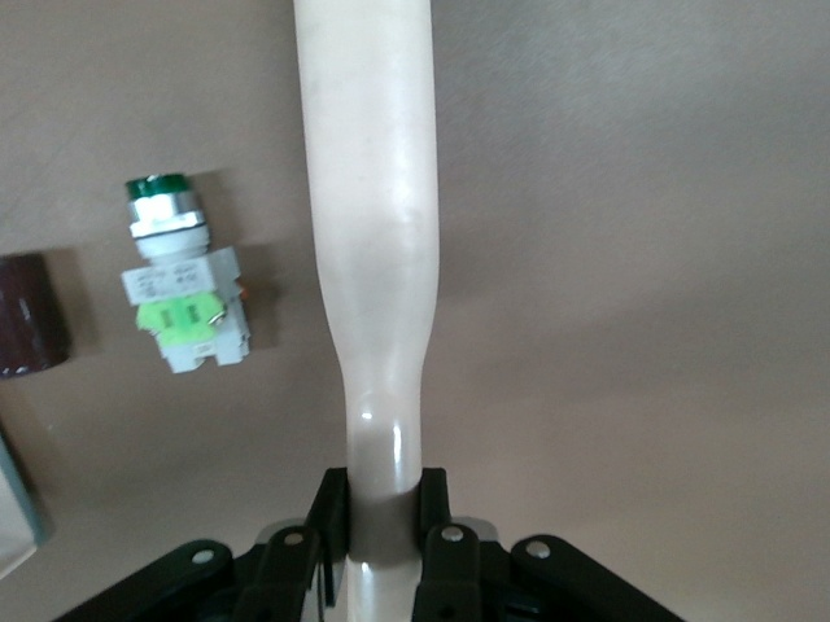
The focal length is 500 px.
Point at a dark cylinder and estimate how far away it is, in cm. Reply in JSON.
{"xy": [33, 324], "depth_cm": 21.3}
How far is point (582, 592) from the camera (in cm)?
9.5
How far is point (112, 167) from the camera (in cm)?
20.8
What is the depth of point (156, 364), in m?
0.232
